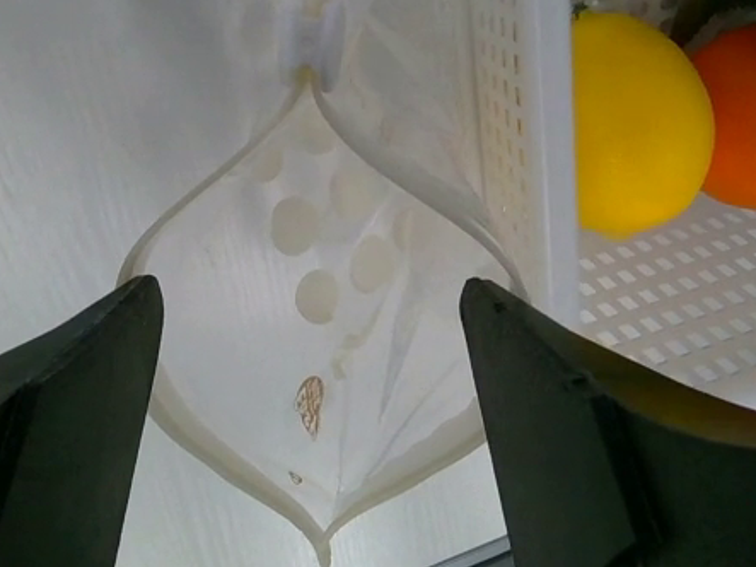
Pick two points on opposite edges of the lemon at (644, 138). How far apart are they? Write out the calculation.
Actual size ≈ 7.6 cm
Edges: (641, 21), (647, 227)
Size in pixels = √((647 − 641)² + (227 − 21)²) = 206 px
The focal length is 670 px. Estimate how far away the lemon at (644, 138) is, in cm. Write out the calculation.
Depth = focal length × actual size ÷ size in pixels = 670 × 7.6 ÷ 206 = 24.7 cm
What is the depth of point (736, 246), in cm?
30.3
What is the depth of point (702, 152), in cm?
23.9
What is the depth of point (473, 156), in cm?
28.3
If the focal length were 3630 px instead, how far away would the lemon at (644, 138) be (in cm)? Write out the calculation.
Depth = focal length × actual size ÷ size in pixels = 3630 × 7.6 ÷ 206 = 133.9 cm
